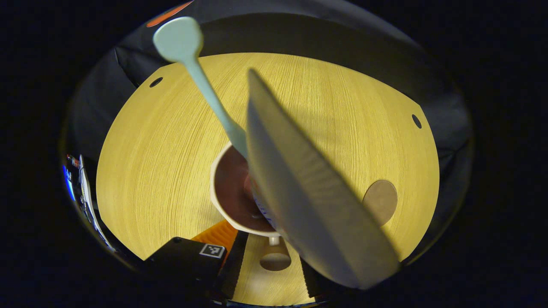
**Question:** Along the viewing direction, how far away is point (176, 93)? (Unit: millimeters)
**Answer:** Around 234 mm

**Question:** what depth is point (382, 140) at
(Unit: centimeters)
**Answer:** Around 20.1 cm

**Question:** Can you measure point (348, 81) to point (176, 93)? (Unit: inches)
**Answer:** Around 16.6 in

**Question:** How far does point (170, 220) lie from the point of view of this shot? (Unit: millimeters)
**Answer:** Around 156 mm

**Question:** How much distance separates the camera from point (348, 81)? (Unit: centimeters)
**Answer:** Around 25.1 cm

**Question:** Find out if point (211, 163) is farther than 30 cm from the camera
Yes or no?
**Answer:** No

